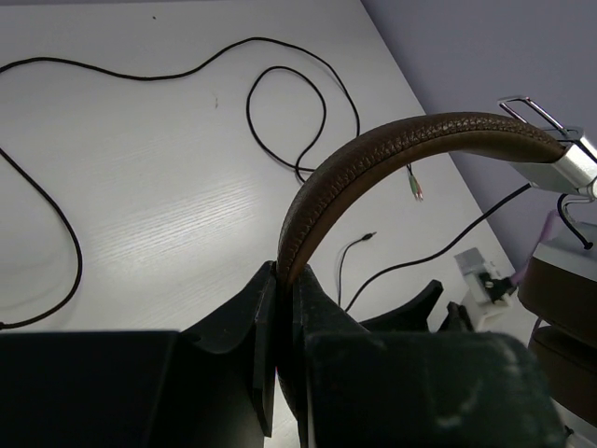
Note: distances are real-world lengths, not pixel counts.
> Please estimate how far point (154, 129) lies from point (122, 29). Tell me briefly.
162 mm
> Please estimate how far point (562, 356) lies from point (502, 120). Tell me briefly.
253 mm
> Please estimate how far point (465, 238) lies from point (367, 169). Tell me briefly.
678 mm
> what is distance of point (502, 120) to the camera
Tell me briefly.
Around 117 mm.
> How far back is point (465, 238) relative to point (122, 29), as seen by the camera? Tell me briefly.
200 mm farther.
